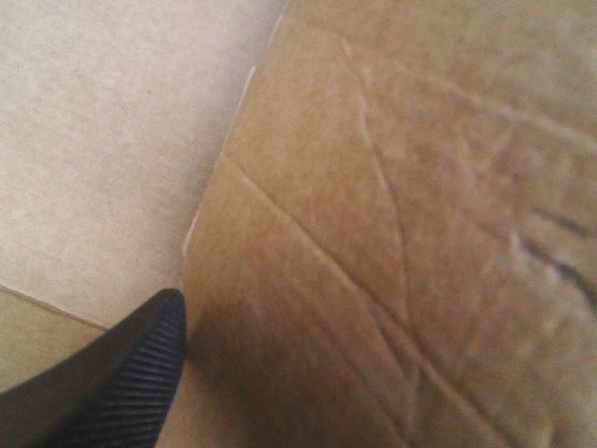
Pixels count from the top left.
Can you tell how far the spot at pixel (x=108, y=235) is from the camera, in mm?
160 millimeters.
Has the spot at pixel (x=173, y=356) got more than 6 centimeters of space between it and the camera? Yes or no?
Yes.
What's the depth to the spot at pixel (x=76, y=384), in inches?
3.0 inches.
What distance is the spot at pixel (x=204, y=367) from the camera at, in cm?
10.9 centimeters.
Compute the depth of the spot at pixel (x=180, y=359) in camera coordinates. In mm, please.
107 millimeters.
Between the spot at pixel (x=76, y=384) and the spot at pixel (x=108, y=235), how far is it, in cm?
9.1 centimeters.
